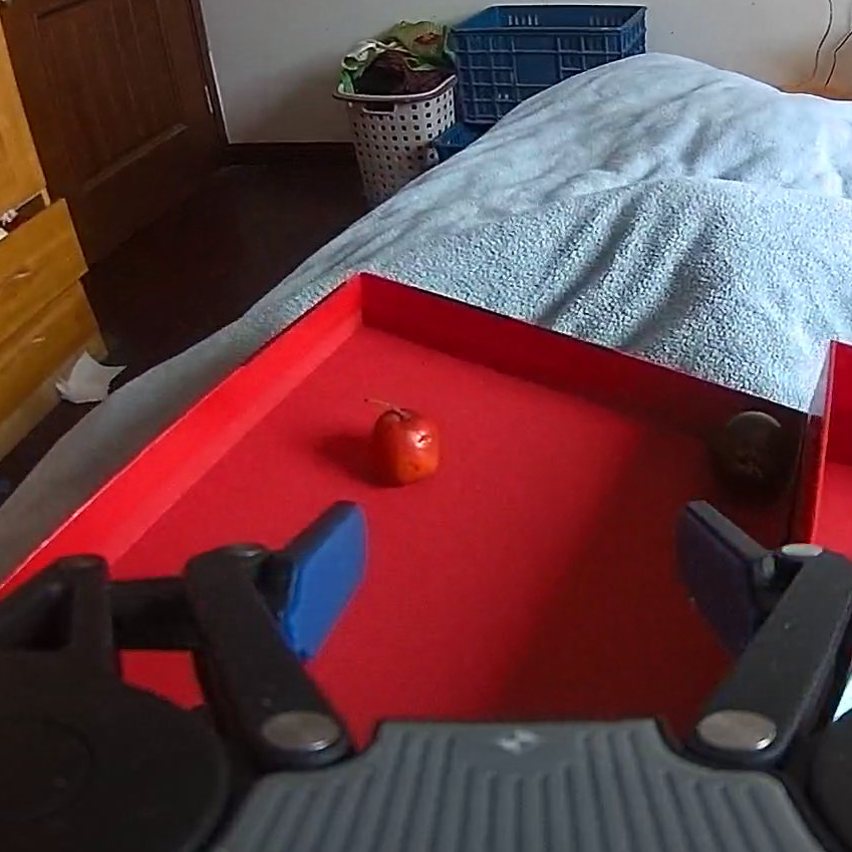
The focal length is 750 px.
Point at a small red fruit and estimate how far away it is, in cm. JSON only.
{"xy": [405, 444], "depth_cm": 30.6}
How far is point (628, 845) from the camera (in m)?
0.044
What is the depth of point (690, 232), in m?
0.418
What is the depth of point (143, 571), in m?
0.261
